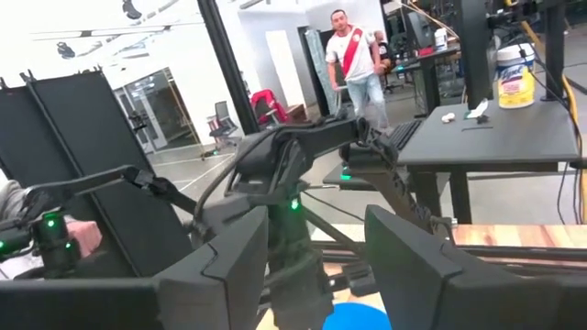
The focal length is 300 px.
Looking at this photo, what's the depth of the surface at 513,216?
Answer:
2.01 m
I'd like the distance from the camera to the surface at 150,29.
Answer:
5.17 m
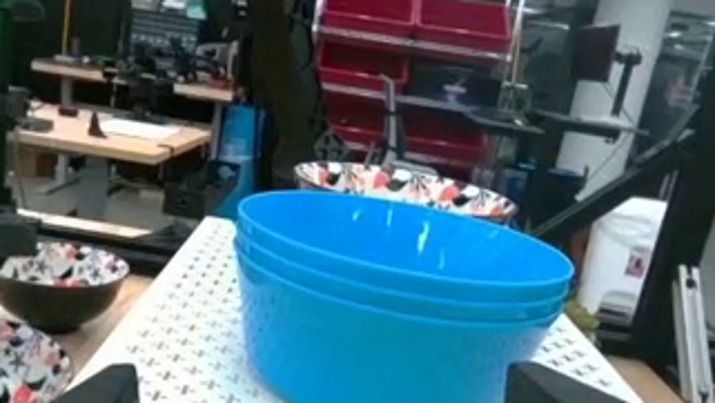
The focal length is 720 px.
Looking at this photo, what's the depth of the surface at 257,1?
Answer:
0.61 m
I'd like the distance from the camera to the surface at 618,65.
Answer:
4.98 m
